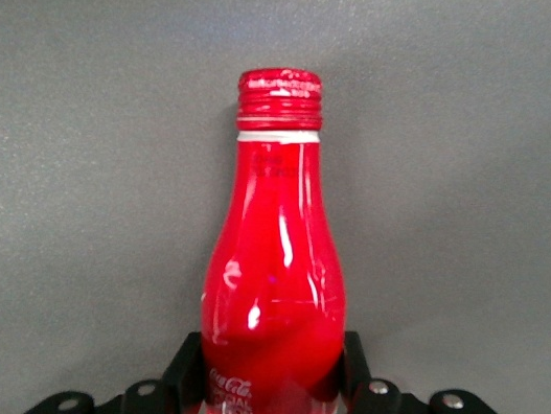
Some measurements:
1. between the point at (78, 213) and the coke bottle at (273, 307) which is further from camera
The point at (78, 213) is further away.
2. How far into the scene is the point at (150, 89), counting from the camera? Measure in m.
It's roughly 0.153 m from the lens.
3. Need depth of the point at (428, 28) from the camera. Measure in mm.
Approximately 157 mm.
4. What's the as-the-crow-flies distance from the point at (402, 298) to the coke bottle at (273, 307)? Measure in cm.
Roughly 8.2 cm in a straight line.
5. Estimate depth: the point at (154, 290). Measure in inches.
It's 6.5 in away.
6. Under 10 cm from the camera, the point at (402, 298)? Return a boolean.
False
